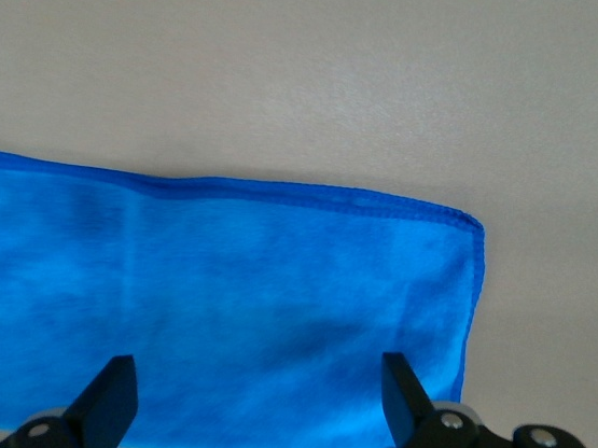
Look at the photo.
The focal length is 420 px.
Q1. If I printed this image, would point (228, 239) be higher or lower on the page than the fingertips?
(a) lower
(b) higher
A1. b

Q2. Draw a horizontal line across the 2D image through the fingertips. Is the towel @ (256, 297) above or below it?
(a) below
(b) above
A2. b

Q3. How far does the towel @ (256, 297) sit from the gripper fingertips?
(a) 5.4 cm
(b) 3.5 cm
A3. a

